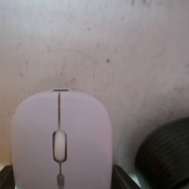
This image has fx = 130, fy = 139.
> Find the distance between point [51, 159] and the camera. Use m. Round it.
About 0.07 m.
> Range to point [187, 68] (m)? Round it.
Close to 0.09 m.
> Can you tell how far the table at [65, 36] is from the camera (m)? Round it.
I'd say 0.07 m.
> At what distance from the camera does point [112, 67] appear (m)? Round it.
About 0.08 m from the camera.
> what depth is point [162, 131] at
Use m. Round it.
It's 0.08 m away.
